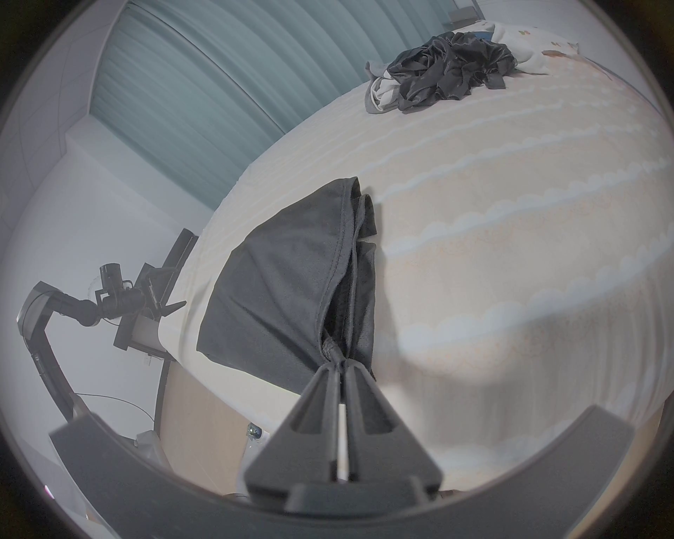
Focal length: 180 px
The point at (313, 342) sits 134 millimeters from the camera.
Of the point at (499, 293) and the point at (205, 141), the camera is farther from the point at (205, 141).
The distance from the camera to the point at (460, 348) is 90 millimeters.
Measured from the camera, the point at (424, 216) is 148 millimeters away.
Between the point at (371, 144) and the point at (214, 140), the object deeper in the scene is the point at (214, 140).
